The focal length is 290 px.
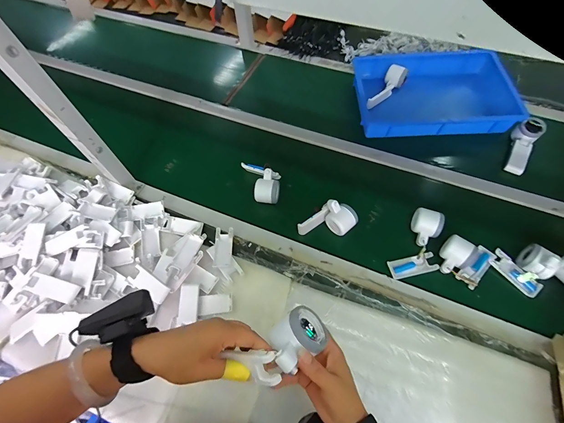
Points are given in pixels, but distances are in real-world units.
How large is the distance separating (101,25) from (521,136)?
1557 millimetres

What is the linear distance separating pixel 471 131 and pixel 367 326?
61.2cm

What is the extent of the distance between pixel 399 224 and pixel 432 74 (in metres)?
0.559

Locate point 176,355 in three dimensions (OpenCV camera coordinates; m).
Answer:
(-0.112, 0.153, 0.304)

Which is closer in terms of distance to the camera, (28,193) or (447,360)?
(447,360)

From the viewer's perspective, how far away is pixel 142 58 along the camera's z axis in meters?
1.153

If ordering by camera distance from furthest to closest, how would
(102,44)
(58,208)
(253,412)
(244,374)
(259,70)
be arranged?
(102,44) → (259,70) → (58,208) → (253,412) → (244,374)

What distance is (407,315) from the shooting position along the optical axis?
577mm

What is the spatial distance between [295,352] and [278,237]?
14.68 inches

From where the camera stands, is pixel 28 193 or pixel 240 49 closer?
pixel 28 193

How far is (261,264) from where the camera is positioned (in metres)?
0.637

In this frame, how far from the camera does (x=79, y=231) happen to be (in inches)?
24.25

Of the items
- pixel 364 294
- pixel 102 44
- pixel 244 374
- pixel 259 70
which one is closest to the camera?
pixel 244 374

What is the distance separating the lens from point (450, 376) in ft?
1.734

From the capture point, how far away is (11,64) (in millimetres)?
453

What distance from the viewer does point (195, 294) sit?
0.597 meters

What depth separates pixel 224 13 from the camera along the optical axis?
108.8 cm

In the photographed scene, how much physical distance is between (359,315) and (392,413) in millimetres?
167

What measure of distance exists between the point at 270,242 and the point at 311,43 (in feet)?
2.559

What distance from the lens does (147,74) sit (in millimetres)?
1155

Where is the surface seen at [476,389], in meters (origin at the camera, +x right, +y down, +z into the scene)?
(0.352, 0.322, 0.518)

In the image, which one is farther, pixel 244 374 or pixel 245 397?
pixel 245 397

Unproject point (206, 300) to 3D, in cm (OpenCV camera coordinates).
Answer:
(-15.6, 18.3, 59.0)
